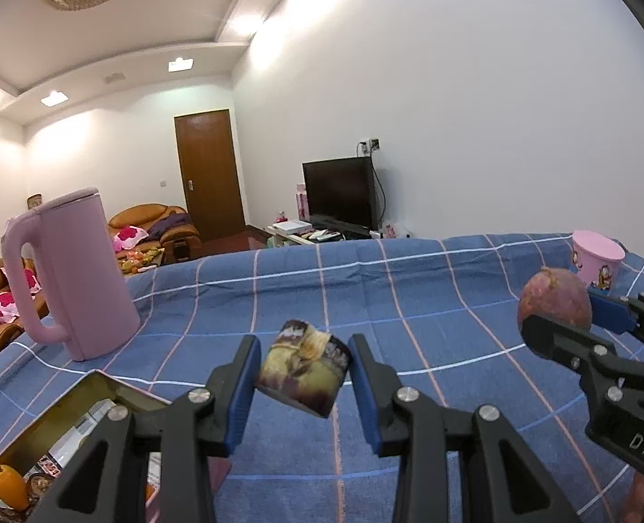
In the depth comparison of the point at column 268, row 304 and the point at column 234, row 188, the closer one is the point at column 268, row 304.
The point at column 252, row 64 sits 2.8 m from the camera.
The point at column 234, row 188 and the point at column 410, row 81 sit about 3.5 m from each other.
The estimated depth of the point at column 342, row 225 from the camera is 1.9 m.
